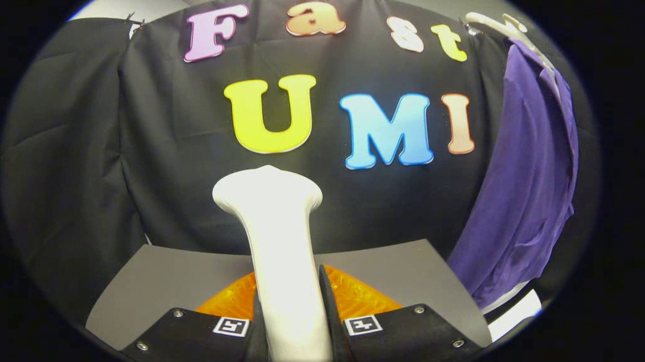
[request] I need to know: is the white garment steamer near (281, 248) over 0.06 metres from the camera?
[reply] yes
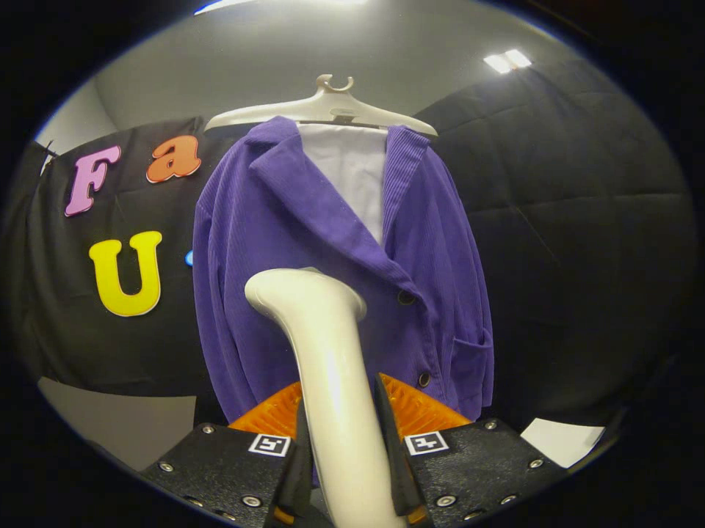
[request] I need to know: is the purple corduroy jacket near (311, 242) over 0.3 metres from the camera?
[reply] no
